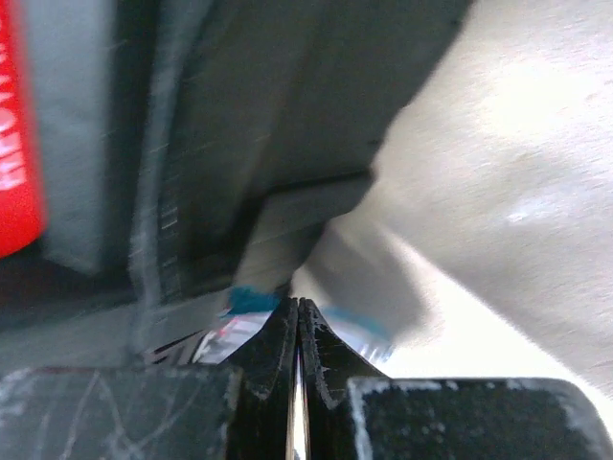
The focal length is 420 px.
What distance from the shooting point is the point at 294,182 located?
0.139 meters

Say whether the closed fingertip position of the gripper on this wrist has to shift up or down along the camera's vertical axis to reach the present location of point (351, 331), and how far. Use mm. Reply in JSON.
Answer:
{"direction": "down", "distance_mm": 24}

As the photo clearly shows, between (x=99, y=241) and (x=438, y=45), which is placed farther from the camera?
(x=438, y=45)

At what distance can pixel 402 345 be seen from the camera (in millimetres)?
187

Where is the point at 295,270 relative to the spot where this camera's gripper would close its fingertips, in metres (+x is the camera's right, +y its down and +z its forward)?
(-0.003, -0.005, 0.090)

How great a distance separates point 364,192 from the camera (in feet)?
0.591

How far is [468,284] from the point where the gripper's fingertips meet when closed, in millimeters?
64

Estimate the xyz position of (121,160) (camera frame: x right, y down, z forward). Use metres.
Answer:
(-0.033, -0.012, 0.074)

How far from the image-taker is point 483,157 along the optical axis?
14.0 centimetres

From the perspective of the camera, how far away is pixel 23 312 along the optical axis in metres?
0.087

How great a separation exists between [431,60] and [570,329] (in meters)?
0.098

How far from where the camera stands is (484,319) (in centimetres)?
15.2

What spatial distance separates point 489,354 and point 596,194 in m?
0.068

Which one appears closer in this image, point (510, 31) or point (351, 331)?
point (510, 31)

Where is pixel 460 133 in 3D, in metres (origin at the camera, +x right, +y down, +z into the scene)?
(0.053, -0.033, 0.145)

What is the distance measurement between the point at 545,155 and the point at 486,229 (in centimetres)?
3.1

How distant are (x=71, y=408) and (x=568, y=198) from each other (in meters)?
0.133

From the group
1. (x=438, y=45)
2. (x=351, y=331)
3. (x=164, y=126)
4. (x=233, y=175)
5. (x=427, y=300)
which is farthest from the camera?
(x=351, y=331)

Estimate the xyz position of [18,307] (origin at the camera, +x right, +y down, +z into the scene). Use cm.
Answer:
(-6.1, 1.6, 8.6)

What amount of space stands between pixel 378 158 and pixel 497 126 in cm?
5.2

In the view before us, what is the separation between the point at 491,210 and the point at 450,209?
0.016 metres

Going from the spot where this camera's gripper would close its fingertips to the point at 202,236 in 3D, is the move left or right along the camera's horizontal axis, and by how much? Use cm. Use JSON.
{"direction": "left", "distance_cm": 2.1}

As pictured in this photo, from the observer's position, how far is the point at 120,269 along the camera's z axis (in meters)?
0.096

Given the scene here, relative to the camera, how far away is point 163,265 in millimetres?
94

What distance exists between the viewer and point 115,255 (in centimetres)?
9.2

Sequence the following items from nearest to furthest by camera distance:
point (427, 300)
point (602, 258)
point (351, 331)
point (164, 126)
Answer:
point (164, 126) < point (602, 258) < point (427, 300) < point (351, 331)

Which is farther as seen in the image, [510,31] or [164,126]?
[510,31]
